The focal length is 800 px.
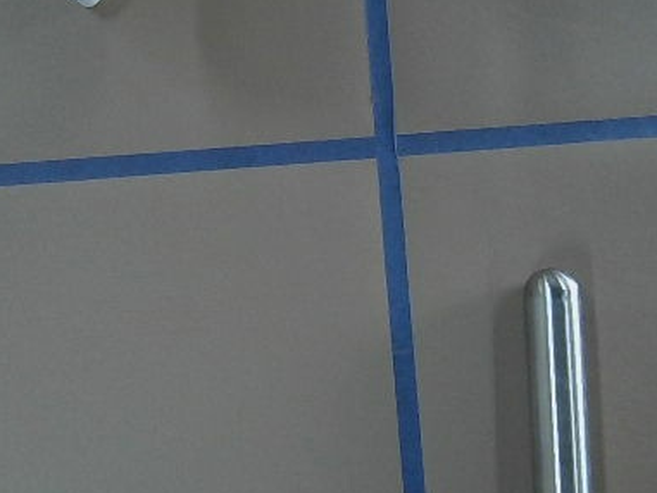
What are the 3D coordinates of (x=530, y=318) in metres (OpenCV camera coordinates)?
(0.090, 0.032, 0.361)

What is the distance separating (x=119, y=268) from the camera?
0.35 meters

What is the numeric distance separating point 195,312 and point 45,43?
0.444 feet

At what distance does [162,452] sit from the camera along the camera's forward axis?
1.159ft

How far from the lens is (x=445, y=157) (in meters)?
0.36

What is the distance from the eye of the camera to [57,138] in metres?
0.35

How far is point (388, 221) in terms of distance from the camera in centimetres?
35.8

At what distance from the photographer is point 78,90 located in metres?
0.35

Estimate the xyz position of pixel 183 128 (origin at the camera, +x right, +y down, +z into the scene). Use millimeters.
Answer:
(-64, -52, 352)

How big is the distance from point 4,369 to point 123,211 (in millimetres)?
86

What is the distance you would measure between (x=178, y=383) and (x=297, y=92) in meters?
0.14

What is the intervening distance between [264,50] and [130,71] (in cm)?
6.0

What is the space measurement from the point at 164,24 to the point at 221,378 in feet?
0.52

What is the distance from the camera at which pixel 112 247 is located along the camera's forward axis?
0.35 metres

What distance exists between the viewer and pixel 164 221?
1.154 feet

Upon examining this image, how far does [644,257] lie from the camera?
0.36 meters

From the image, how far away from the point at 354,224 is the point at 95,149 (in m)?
0.12

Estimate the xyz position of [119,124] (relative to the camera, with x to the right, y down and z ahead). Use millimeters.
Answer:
(-92, -54, 350)
